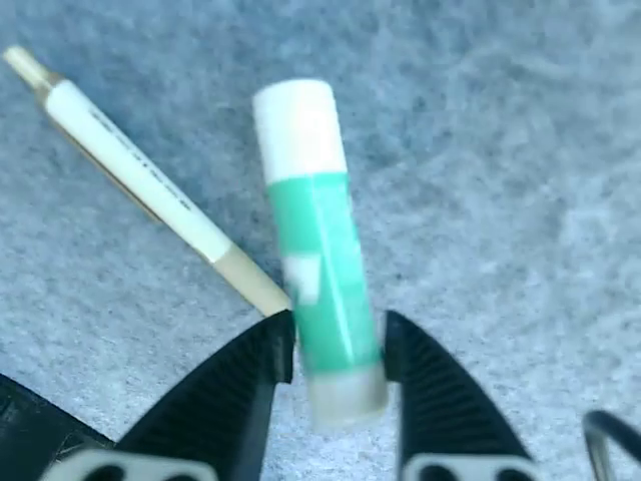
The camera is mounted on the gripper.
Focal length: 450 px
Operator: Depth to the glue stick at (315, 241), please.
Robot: 0.111 meters.
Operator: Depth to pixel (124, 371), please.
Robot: 0.208 meters.
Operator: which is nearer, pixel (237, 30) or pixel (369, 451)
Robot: Pixel (237, 30).
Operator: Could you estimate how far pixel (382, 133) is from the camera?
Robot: 0.127 meters.
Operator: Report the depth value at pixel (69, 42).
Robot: 0.120 meters.
